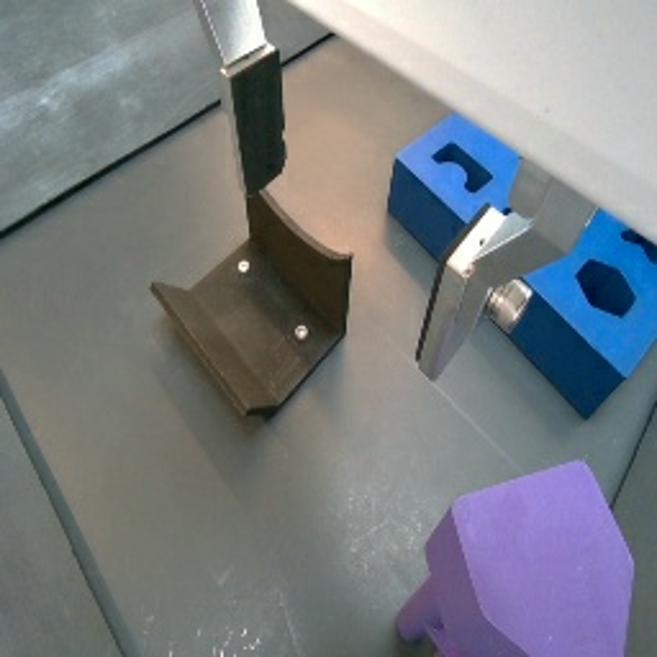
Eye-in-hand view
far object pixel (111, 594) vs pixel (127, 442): pixel (127, 442)
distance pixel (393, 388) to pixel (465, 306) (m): 0.21
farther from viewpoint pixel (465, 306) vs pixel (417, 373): pixel (417, 373)
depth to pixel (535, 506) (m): 0.13
